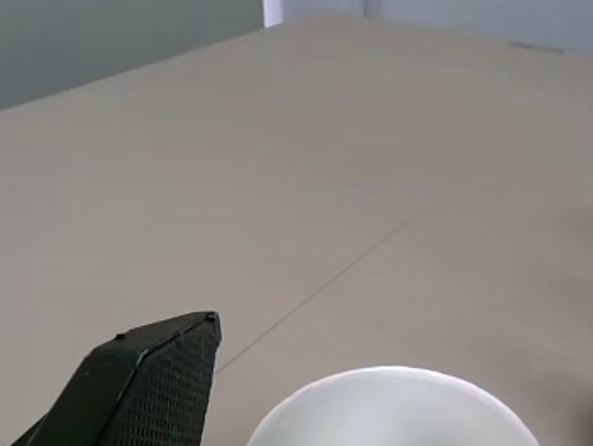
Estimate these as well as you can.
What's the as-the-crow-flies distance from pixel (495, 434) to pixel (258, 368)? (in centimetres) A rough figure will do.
Approx. 16 cm
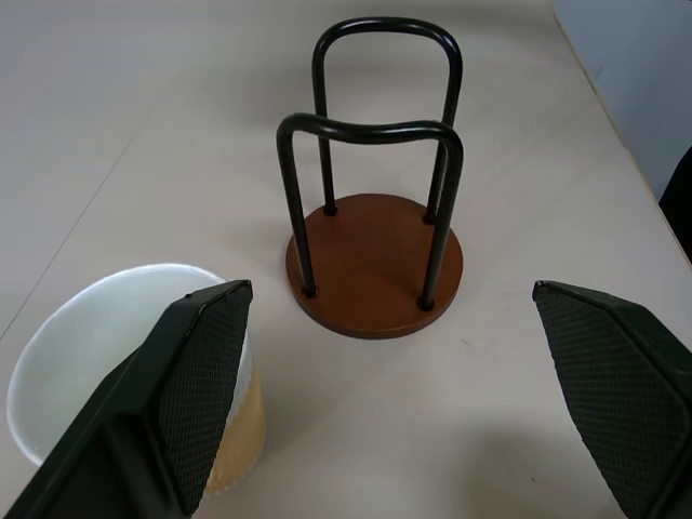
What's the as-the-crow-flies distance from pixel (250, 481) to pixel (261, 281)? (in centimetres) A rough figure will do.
Approx. 11 cm
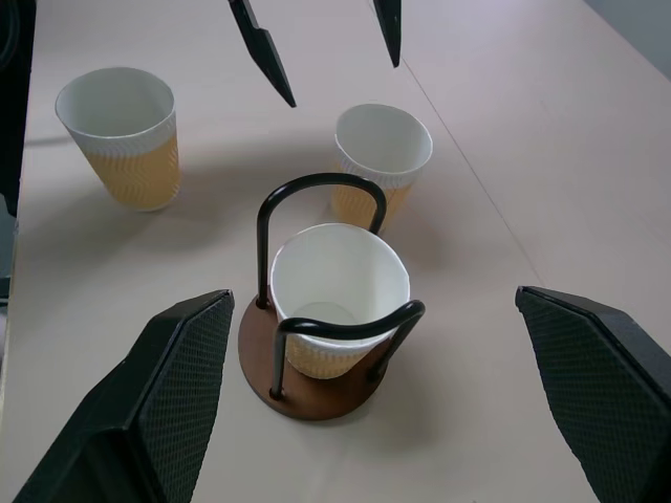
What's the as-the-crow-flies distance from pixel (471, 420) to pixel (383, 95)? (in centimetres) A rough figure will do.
Approx. 33 cm
